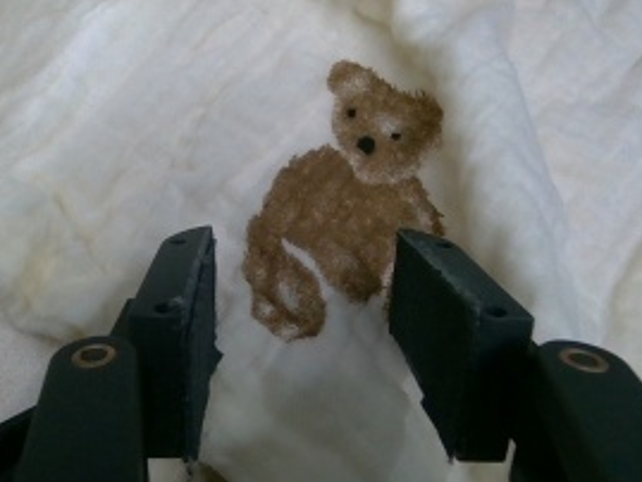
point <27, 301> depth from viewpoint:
4.1 inches.
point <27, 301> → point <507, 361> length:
3.7 inches.
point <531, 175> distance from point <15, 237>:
4.4 inches.
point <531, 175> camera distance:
4.5 inches.
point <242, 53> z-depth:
5.4 inches.
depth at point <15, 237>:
4.3 inches.
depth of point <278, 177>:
4.9 inches.
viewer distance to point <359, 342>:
4.5 inches.
